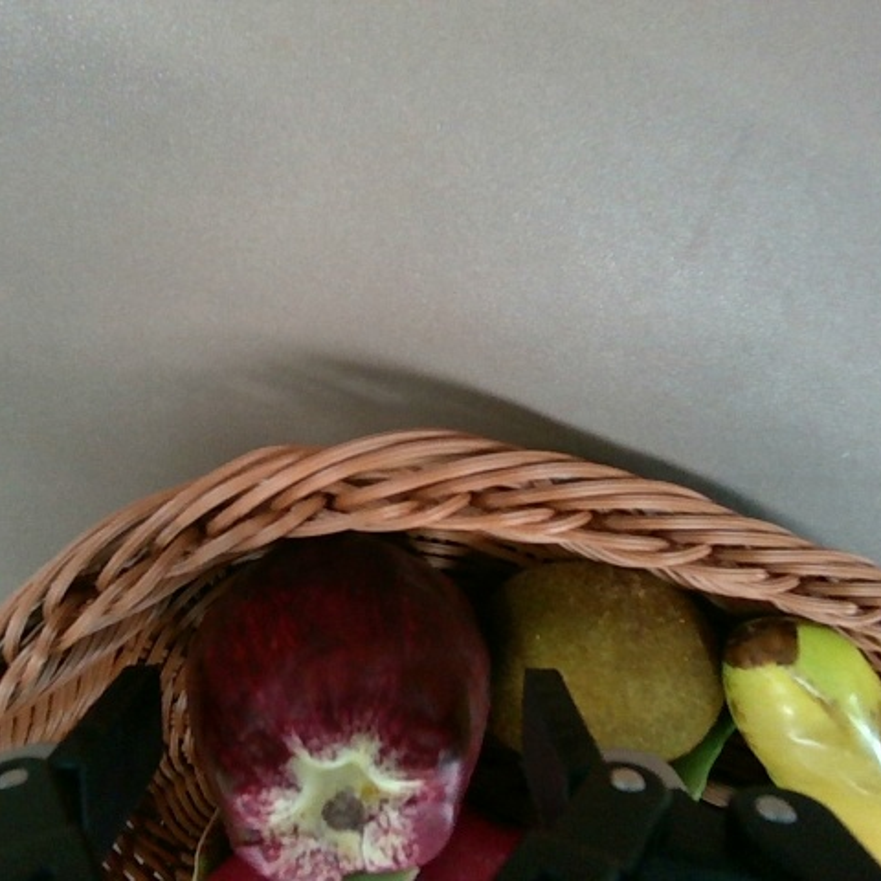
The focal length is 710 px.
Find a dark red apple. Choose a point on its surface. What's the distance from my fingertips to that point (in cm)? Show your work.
Where the fingertips would meet: at (341, 717), depth ~ 16.4 cm
Dark red apple: at (334, 689), depth ~ 13.5 cm
Forward = object depth - fingertip depth = 13.5 - 16.4 = -2.9 cm
Right of the fingertips ~ 0.1 cm
Down from the fingertips ~ -1.6 cm
Distance = sqrt(forward**2 + right**2 + down**2) = sqrt((-2.9)**2 + 0.1**2 + (-1.6)**2) = 3.3 cm
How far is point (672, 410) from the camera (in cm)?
20.4
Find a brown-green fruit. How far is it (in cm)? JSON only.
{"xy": [610, 643], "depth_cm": 17.5}
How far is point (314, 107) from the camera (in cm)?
17.2
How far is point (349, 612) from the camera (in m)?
0.14
